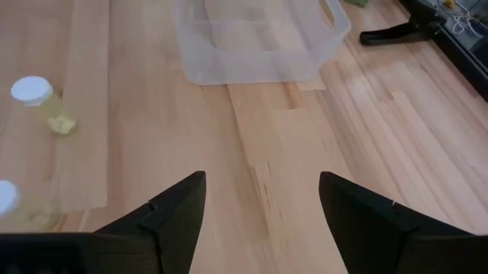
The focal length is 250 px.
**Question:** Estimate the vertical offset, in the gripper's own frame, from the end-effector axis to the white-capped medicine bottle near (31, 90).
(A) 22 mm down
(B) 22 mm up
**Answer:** (B)

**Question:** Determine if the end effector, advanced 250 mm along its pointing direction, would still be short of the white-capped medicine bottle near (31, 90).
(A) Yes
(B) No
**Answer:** (B)

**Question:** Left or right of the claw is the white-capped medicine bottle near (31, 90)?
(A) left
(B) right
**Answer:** (A)

